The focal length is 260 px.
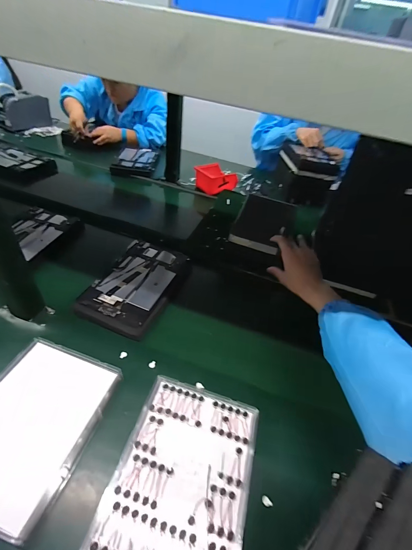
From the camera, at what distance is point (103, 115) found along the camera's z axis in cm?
120.0

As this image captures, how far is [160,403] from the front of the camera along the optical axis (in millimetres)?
404

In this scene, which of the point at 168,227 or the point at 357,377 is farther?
the point at 168,227

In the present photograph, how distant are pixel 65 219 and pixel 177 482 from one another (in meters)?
0.658

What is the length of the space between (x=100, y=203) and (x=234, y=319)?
99.3cm

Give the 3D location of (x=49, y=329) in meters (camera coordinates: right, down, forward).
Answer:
(-0.290, 0.102, 0.489)

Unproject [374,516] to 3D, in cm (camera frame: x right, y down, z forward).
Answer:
(12.5, 17.9, 19.6)

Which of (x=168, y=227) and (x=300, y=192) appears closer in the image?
(x=300, y=192)

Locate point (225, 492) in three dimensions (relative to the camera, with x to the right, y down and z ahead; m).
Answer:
(0.025, 0.277, 0.336)

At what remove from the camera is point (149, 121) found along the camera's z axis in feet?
3.777

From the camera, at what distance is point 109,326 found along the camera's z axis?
0.506 meters

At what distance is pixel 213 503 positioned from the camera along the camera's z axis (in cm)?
32.7

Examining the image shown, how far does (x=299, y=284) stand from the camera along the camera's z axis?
1.666 ft

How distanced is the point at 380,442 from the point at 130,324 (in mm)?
412

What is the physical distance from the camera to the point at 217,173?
97.9cm

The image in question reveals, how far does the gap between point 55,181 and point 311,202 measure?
3.518 ft

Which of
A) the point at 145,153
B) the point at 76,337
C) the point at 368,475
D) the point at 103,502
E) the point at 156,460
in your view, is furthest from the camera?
the point at 145,153

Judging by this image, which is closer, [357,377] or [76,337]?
[357,377]

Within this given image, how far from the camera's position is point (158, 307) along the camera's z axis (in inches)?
21.79

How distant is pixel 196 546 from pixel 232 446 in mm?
110

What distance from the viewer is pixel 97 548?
11.38 inches

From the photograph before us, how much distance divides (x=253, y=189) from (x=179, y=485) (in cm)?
94.8

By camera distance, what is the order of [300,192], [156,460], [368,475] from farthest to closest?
[300,192] → [156,460] → [368,475]
